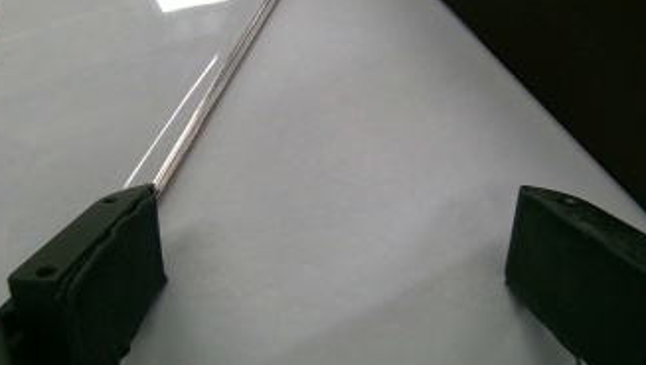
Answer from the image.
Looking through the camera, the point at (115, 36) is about 0.151 metres away.
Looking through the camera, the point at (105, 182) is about 0.124 metres away.
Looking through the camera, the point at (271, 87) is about 0.143 metres away.
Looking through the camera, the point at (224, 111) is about 0.138 metres away.
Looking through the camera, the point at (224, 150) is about 0.131 metres away.
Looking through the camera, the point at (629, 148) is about 0.119 metres away.
